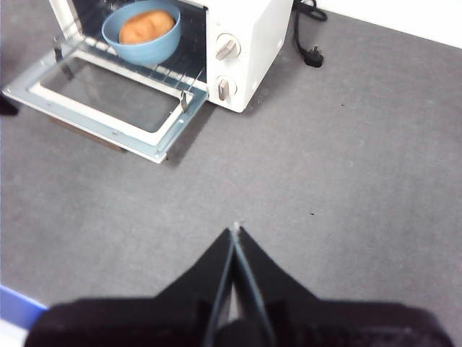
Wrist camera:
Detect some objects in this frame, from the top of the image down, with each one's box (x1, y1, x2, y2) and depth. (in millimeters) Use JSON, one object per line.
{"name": "blue bowl", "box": [102, 0, 181, 65], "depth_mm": 485}
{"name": "white toaster oven", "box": [3, 0, 292, 163], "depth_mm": 446}
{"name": "brown bread roll", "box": [119, 10, 175, 44], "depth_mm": 489}
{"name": "black power plug", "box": [303, 46, 323, 68], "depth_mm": 672}

